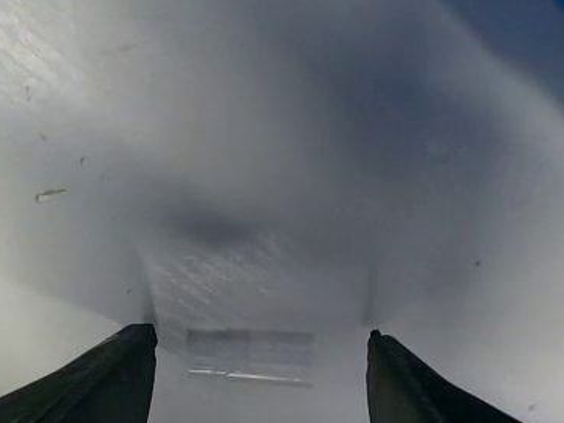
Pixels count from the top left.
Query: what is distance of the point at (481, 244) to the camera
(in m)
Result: 0.146
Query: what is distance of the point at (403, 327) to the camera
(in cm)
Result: 15.8
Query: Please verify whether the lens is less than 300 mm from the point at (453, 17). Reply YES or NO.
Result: YES.
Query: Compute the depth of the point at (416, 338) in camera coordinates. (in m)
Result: 0.160
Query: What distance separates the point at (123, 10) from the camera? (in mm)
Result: 115
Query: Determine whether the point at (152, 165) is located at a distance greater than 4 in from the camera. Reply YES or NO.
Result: YES.
